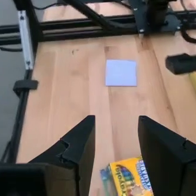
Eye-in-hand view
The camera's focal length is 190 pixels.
- lateral correction for the box at (129, 177): right
- lateral move to align with the pale blue notepad at (121, 73): right 4 cm
- vertical end effector jog to the box at (129, 177) in wrist frame: down 21 cm
- the pale blue notepad at (121, 73) offset from the fingertips along pointing direction: 39 cm
